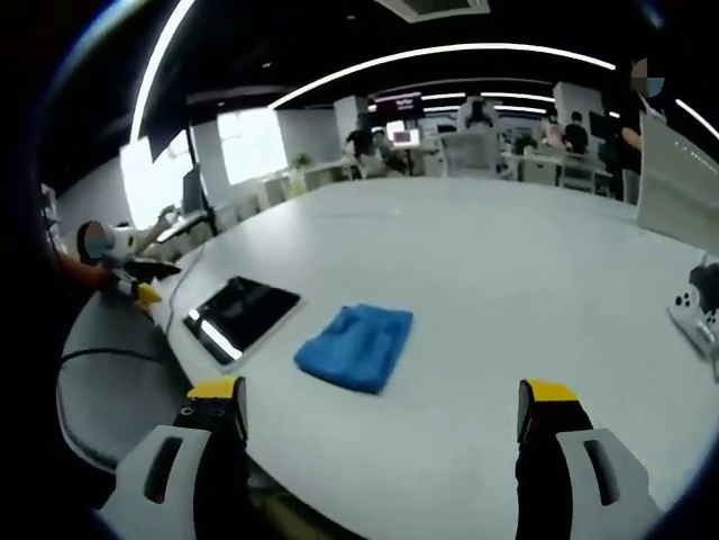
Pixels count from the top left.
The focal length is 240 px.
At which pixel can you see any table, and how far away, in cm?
506,281, 30.4 centimeters
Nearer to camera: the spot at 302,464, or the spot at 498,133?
spot at 302,464
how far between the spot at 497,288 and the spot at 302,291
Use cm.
29.2
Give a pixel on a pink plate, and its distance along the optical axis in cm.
No pink plate visible
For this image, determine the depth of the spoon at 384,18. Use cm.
No spoon in view
